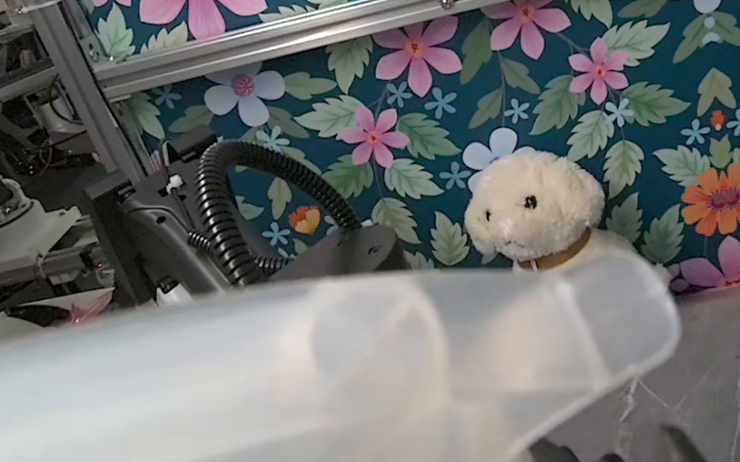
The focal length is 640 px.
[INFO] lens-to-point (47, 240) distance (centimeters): 129.1
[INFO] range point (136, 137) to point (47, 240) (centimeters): 63.8
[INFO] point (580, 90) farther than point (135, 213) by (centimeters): 20.3
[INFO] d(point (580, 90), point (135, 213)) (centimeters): 45.1
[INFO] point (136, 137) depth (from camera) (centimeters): 75.2
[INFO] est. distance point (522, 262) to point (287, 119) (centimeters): 29.8
